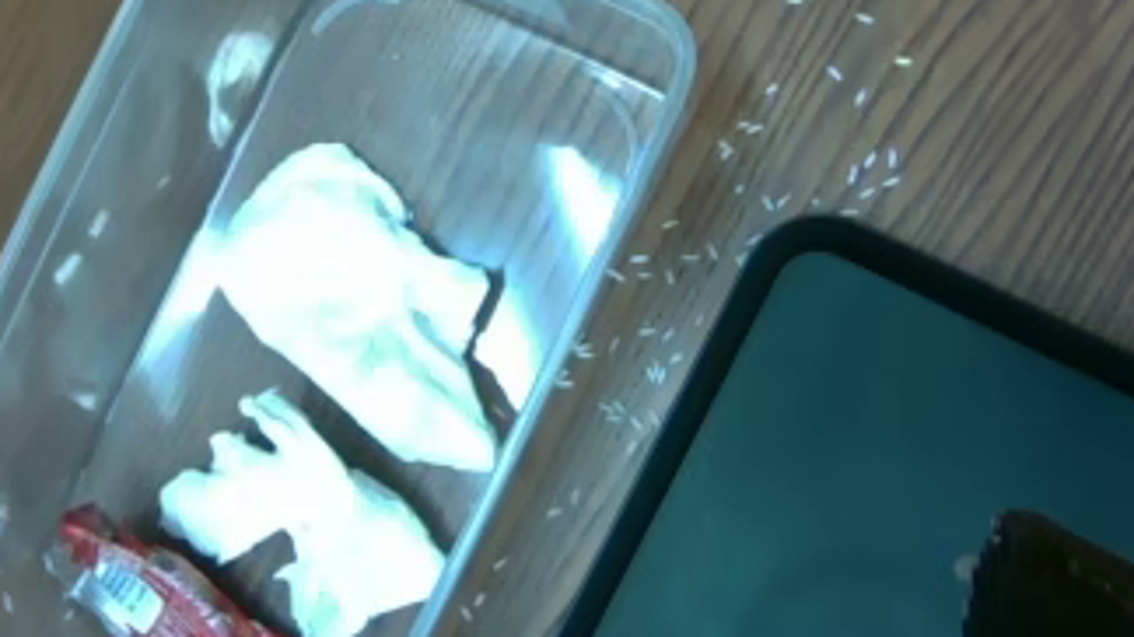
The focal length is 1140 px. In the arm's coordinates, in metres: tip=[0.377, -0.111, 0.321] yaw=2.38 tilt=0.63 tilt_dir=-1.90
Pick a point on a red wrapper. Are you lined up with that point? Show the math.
Red wrapper: at (145, 593)
Going straight down, the gripper lands at: (691, 369)
Offset right in the picture ≈ -0.208 m
Offset up in the picture ≈ -0.089 m
Picture right, in the arm's axes = (cos(yaw), sin(yaw)) = (cos(2.38), sin(2.38)) = (-0.724, 0.690)
Picture up, in the arm's axes = (-sin(yaw), cos(yaw)) = (-0.690, -0.724)
Move = offset right · picture right + offset up · picture up = -0.208 · (-0.724, 0.690) + (-0.089) · (-0.690, -0.724) = (0.212, -0.079) m
Goal = tip + move = (0.377, -0.111) + (0.212, -0.079) = (0.589, -0.190) m
Distance to move = √(0.212² + (-0.079)²) = 0.226 m
Lined up (within 0.02 m)? 0.226 ≥ 0.02, so no
